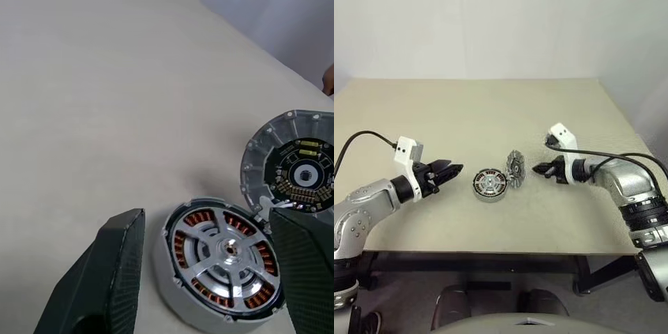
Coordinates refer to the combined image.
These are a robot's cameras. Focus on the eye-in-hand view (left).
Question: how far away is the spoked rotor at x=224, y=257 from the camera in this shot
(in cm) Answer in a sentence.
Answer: The estimated depth of the spoked rotor at x=224, y=257 from the camera is 18.4 cm.

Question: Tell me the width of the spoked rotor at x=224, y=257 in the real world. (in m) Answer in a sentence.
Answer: In reality, the spoked rotor at x=224, y=257 is 0.070 m wide.

